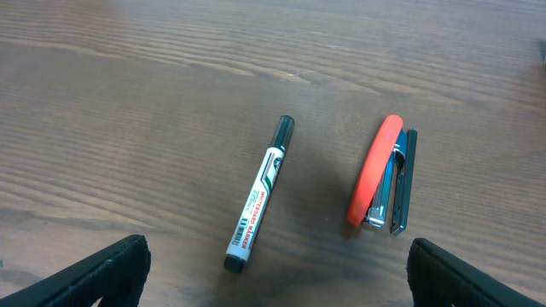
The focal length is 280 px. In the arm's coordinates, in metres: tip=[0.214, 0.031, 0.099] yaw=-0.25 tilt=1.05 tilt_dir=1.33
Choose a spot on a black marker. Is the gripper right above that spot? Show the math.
Black marker: at (258, 196)
Going straight down, the gripper lands at: (274, 293)
Offset right in the picture ≈ -0.013 m
Offset up in the picture ≈ 0.064 m
Picture right, in the arm's axes = (cos(yaw), sin(yaw)) = (cos(-0.25), sin(-0.25)) = (0.969, -0.247)
Picture up, in the arm's axes = (-sin(yaw), cos(yaw)) = (0.247, 0.969)
Move = offset right × picture right + offset up × picture up = -0.013 × (0.969, -0.247) + 0.064 × (0.247, 0.969) = (0.003, 0.065) m
Target = tip + move = (0.214, 0.031) + (0.003, 0.065) = (0.217, 0.096) m
Distance to move = √(0.003² + 0.065²) = 0.065 m
Lined up (within 0.02 m)? 0.065 ≥ 0.02, so no
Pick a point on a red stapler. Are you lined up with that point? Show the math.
Red stapler: at (381, 181)
Going straight down, the gripper lands at: (274, 293)
Offset right in the picture ≈ 0.082 m
Offset up in the picture ≈ 0.078 m
Picture right, in the arm's axes = (cos(yaw), sin(yaw)) = (cos(-0.25), sin(-0.25)) = (0.969, -0.247)
Picture up, in the arm's axes = (-sin(yaw), cos(yaw)) = (0.247, 0.969)
Move = offset right × picture right + offset up × picture up = 0.082 × (0.969, -0.247) + 0.078 × (0.247, 0.969) = (0.099, 0.055) m
Target = tip + move = (0.214, 0.031) + (0.099, 0.055) = (0.313, 0.086) m
Distance to move = √(0.099² + 0.055²) = 0.113 m
Lined up (within 0.02 m)? 0.113 ≥ 0.02, so no
